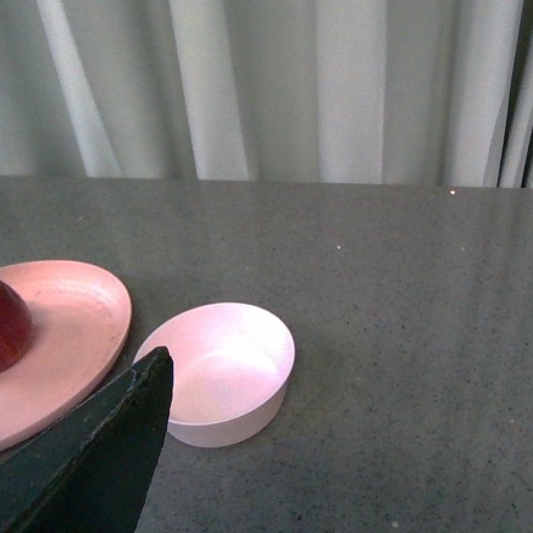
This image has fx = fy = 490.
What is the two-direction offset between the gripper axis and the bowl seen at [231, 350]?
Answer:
The gripper should go 3.9 in left and 8.8 in down.
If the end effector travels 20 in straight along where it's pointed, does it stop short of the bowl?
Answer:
No.
